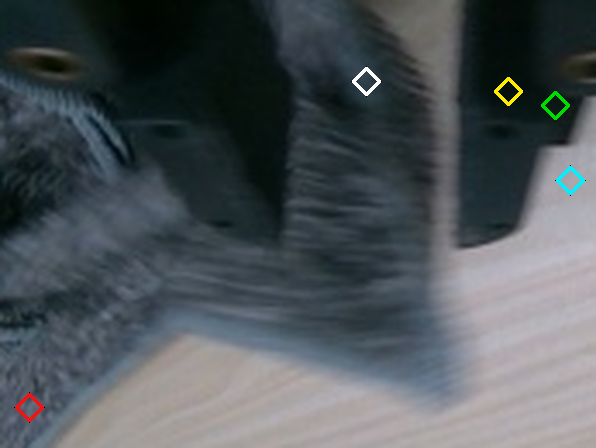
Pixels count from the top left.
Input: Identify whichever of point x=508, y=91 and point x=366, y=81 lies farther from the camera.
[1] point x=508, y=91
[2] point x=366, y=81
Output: [2]
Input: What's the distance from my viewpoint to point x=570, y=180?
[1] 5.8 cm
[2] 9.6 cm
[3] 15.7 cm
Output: [3]
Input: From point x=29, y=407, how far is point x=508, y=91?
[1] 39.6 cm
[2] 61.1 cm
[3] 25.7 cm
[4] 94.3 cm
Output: [3]
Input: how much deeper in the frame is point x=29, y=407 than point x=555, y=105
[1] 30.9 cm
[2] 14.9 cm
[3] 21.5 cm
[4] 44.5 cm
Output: [3]
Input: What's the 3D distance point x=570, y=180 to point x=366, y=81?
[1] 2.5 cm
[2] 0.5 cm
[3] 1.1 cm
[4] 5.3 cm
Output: [4]
